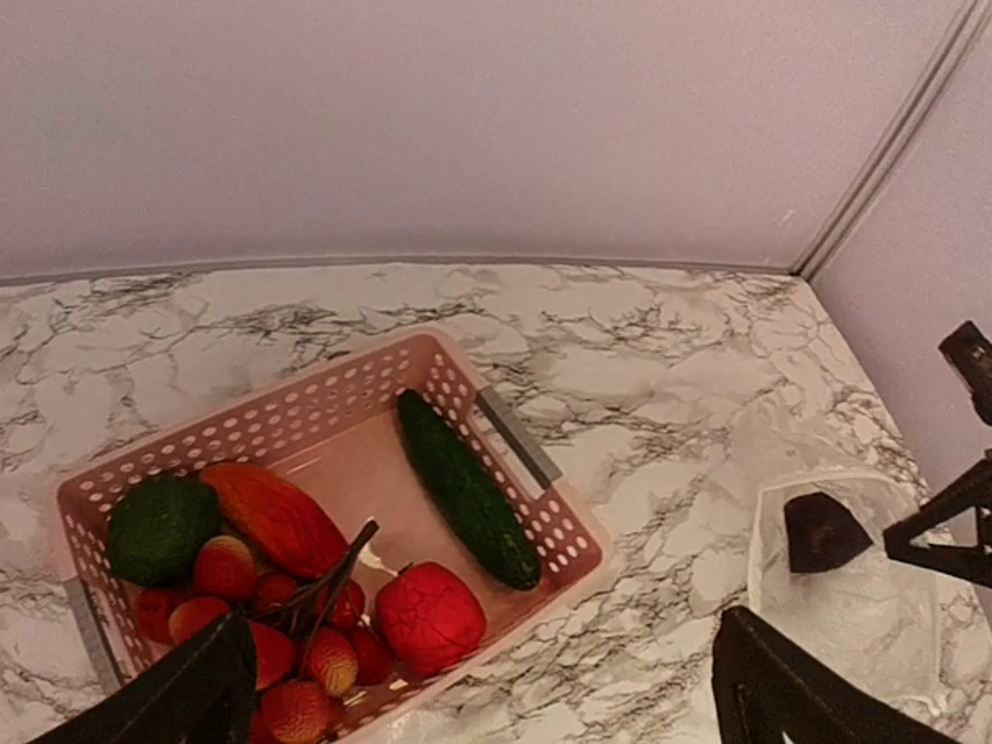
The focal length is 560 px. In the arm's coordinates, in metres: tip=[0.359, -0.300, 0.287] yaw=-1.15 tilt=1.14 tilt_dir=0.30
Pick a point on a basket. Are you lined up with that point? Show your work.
Basket: at (322, 427)
Going straight down, the gripper lands at: (388, 709)
Gap right in the picture: about -0.057 m
Gap up in the picture: about 0.203 m
Picture right, in the arm's axes = (cos(yaw), sin(yaw)) = (cos(-1.15), sin(-1.15)) = (0.408, -0.913)
Picture up, in the arm's axes = (-sin(yaw), cos(yaw)) = (0.913, 0.408)
Move = gap right * picture right + gap up * picture up = -0.057 * (0.408, -0.913) + 0.203 * (0.913, 0.408) = (0.162, 0.135) m
Target = tip + move = (0.359, -0.300) + (0.162, 0.135) = (0.521, -0.165) m
Distance to move = sqrt(0.162^2 + 0.135^2) = 0.211 m
Lined up (within 0.02 m)? 0.211 >= 0.02, so no
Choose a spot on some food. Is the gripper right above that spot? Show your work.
Food: at (472, 505)
Going straight down, the gripper lands at: (388, 709)
Gap right in the picture: about 0.053 m
Gap up in the picture: about 0.141 m
Picture right, in the arm's axes = (cos(yaw), sin(yaw)) = (cos(-1.15), sin(-1.15)) = (0.408, -0.913)
Picture up, in the arm's axes = (-sin(yaw), cos(yaw)) = (0.913, 0.408)
Move = gap right * picture right + gap up * picture up = 0.053 * (0.408, -0.913) + 0.141 * (0.913, 0.408) = (0.150, 0.009) m
Target = tip + move = (0.359, -0.300) + (0.150, 0.009) = (0.509, -0.291) m
Distance to move = sqrt(0.150^2 + 0.009^2) = 0.150 m
Lined up (within 0.02 m)? 0.150 >= 0.02, so no
